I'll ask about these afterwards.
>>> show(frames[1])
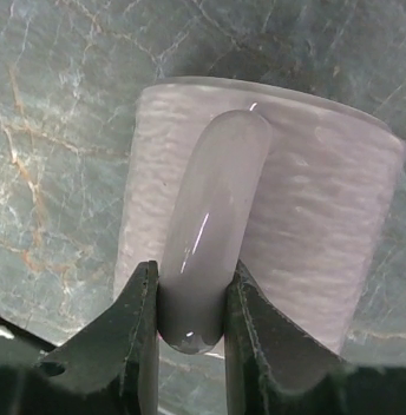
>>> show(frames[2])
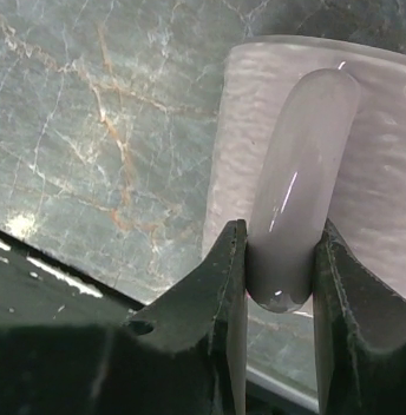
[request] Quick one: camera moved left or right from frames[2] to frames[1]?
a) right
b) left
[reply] a
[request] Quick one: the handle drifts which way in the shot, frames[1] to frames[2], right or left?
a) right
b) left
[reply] a
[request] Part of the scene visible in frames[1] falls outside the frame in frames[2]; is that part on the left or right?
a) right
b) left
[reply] a
